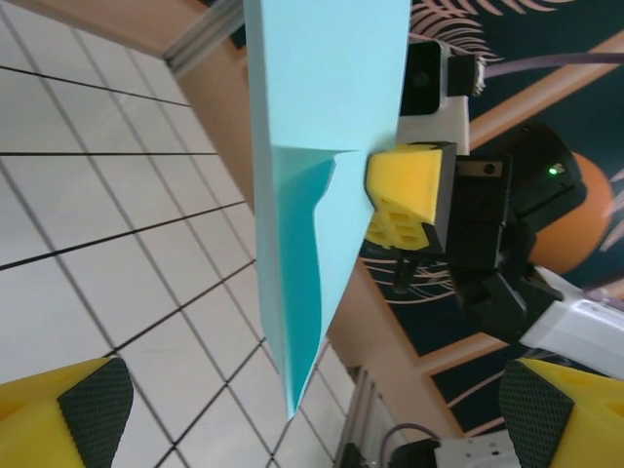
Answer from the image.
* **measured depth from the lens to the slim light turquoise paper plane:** 12.5 centimeters
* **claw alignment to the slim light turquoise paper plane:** 0.3 centimeters right, then 6.8 centimeters up
